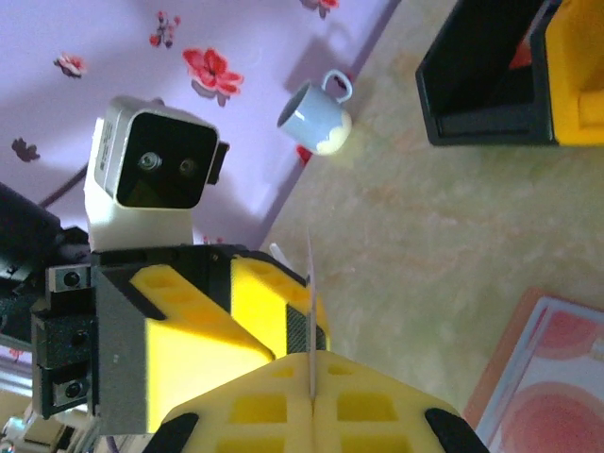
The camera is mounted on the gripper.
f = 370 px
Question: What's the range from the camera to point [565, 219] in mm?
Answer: 228 mm

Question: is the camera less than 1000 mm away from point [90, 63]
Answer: yes

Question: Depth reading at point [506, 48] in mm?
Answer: 333 mm

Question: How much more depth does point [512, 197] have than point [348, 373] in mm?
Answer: 191 mm

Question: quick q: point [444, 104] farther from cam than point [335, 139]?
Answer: no

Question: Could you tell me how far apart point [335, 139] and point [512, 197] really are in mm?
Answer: 340 mm

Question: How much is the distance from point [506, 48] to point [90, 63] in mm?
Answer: 629 mm

